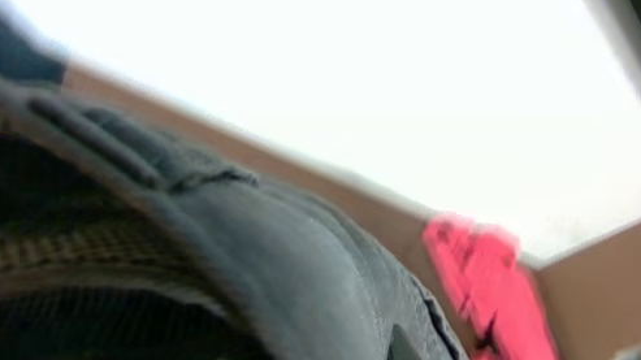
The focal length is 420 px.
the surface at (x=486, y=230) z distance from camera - 78.2 centimetres
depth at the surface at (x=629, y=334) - 79.9 centimetres
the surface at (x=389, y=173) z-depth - 60.9 centimetres
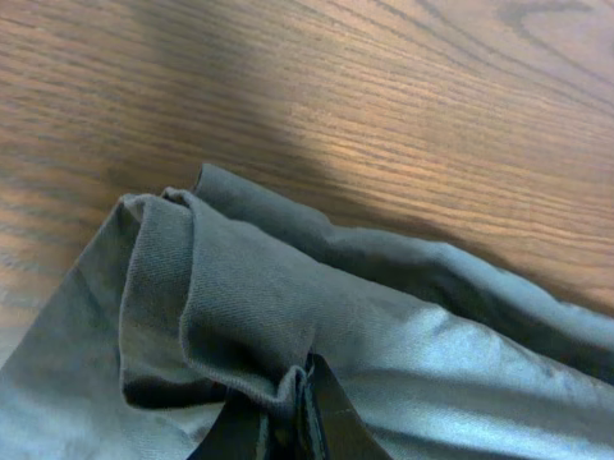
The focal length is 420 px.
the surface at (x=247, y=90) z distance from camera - 22.1 centimetres
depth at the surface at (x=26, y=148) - 17.3 centimetres
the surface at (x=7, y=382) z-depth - 15.6 centimetres
